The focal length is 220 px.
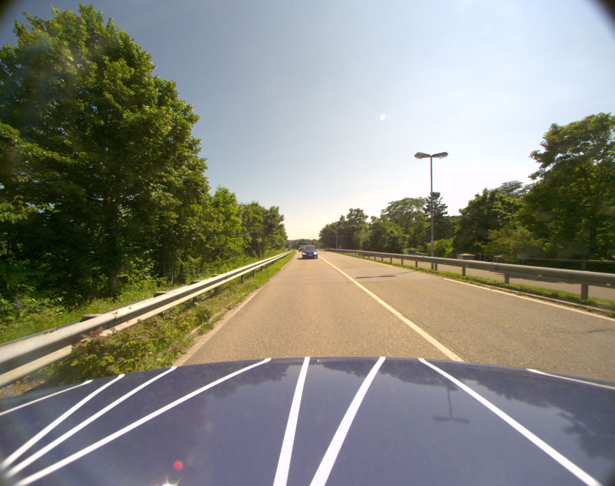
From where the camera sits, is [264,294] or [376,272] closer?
[264,294]

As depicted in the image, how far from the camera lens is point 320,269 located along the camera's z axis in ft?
53.4

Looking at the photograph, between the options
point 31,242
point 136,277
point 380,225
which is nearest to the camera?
point 31,242

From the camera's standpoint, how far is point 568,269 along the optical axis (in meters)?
9.38

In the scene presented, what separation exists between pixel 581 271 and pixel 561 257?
1.56 m

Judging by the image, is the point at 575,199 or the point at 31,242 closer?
the point at 31,242

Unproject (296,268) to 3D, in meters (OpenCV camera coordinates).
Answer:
(-0.82, 1.86, 16.27)

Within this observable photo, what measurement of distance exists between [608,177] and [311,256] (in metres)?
21.1

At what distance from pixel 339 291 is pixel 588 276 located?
10.7m

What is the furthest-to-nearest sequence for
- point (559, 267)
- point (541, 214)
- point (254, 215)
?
point (254, 215), point (541, 214), point (559, 267)

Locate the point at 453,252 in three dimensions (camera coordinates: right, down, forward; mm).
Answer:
(16916, 1051, 25767)

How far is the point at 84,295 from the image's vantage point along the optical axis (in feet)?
26.5

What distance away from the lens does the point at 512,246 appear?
1448cm

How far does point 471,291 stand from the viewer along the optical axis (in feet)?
24.7

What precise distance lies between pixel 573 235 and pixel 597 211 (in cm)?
217

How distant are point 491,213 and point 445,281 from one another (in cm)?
1572

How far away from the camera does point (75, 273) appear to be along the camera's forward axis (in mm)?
8137

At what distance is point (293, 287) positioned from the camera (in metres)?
8.92

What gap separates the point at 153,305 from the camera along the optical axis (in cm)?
494

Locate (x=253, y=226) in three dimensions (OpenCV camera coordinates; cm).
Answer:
(-737, -229, 3054)

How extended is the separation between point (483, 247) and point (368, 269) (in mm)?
10705

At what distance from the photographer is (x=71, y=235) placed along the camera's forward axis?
21.2 feet

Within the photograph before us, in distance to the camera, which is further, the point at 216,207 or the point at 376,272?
the point at 216,207
